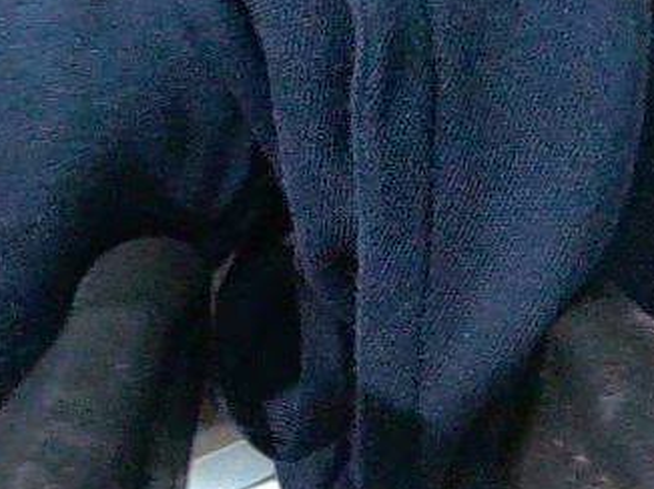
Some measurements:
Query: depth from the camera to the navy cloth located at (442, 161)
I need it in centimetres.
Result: Estimated at 7.6 cm.
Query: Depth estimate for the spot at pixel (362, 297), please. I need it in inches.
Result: The spot at pixel (362, 297) sits about 3.1 in away.
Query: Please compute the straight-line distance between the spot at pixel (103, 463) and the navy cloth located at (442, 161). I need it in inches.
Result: About 1.6 in.
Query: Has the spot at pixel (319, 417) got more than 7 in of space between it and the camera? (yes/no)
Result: No
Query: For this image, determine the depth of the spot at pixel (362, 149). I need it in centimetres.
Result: Somewhere near 7.5 cm.
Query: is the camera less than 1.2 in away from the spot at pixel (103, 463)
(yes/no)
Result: No
